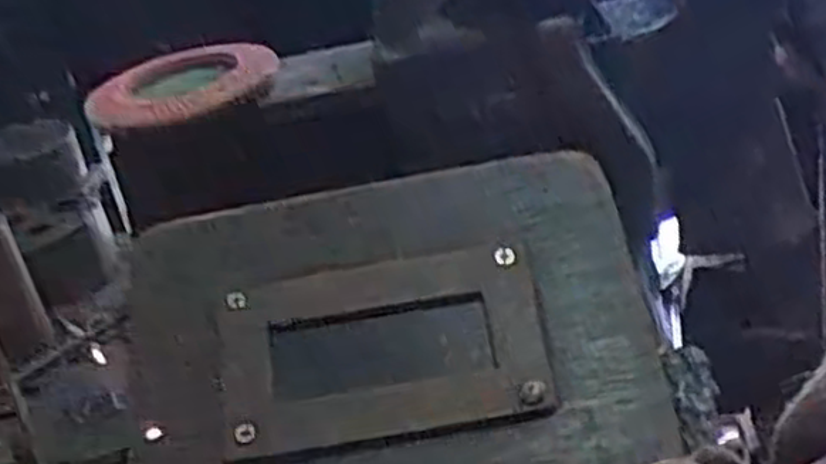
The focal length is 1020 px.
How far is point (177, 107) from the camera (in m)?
0.504
